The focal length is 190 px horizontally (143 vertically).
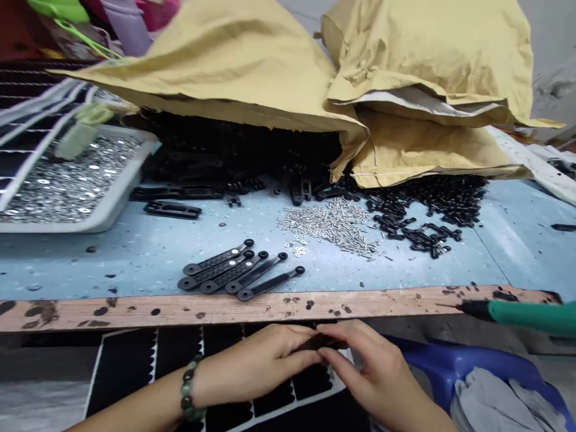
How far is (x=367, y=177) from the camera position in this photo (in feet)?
1.357

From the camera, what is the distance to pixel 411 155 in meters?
0.408

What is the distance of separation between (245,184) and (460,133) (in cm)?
56.1

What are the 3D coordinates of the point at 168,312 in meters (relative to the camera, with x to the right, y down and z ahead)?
(-0.142, 0.155, 0.254)

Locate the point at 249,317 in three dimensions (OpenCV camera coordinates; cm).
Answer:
(-4.9, 17.6, 25.8)

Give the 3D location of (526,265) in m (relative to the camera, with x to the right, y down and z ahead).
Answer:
(0.583, 0.162, 0.380)

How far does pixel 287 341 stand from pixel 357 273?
17.5 cm

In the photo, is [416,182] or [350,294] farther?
[416,182]

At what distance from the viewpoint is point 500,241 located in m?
0.416

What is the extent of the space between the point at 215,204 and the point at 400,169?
424 millimetres

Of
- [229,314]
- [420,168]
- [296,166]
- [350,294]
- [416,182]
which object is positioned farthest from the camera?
[416,182]

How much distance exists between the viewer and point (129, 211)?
322mm

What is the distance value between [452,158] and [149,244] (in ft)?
2.102

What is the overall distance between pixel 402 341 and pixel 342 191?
699 millimetres

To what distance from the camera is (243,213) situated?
0.360 m

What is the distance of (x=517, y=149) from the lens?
0.831m

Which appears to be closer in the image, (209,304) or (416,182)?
(209,304)

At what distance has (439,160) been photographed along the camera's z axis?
0.408 metres

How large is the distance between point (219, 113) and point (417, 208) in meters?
0.497

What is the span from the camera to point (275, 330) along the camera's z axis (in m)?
0.211

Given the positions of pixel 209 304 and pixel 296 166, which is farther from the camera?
pixel 296 166

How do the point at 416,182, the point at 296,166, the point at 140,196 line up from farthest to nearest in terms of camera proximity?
the point at 416,182
the point at 296,166
the point at 140,196

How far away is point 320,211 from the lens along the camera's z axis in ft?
1.263
